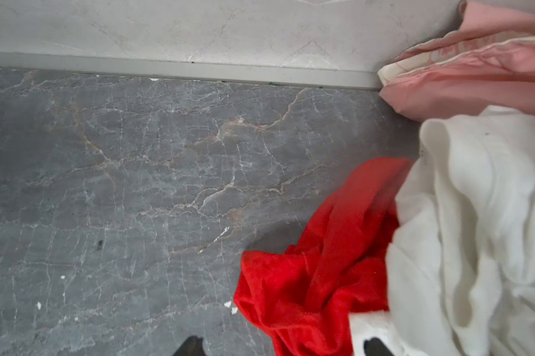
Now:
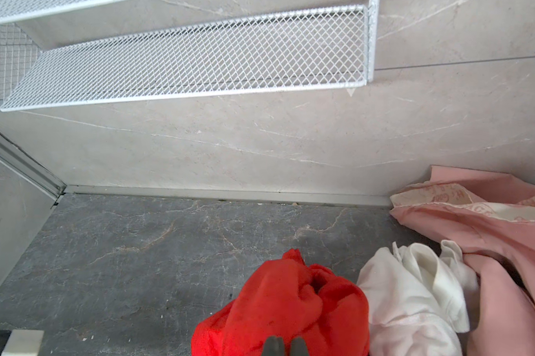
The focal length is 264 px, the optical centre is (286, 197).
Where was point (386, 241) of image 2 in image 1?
[370, 142]
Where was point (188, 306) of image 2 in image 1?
[17, 267]
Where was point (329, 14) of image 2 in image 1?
out of view
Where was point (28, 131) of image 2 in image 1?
out of view
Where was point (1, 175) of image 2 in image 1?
out of view
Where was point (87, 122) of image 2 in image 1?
out of view
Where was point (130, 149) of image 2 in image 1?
out of view
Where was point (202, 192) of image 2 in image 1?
[43, 58]
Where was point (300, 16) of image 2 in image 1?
out of view
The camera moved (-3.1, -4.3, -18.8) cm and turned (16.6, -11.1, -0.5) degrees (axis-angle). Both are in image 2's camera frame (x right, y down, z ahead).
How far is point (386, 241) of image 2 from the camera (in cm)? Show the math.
Match in image 1: (370, 142)
Lens distortion: small
Corrected for the turn = (370, 142) rotated by (-16.6, 11.1, 0.5) degrees = (429, 219)
Disparity in x = 429 - 386 = 43 px
Pixels from centre = 429 - 286 = 143 px
Depth = (focal length × move right - pixels from centre × move ahead) / disparity = (264 × (-3.1) - 143 × (-18.8)) / 43 = (-818.4 - (-2688.4)) / 43 = 1870 / 43 = 43.5 cm
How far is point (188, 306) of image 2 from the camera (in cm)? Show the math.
Match in image 1: (17, 267)
Lens distortion: small, but non-square pixels can throw off triangulation
Depth ≈ 43.7 cm
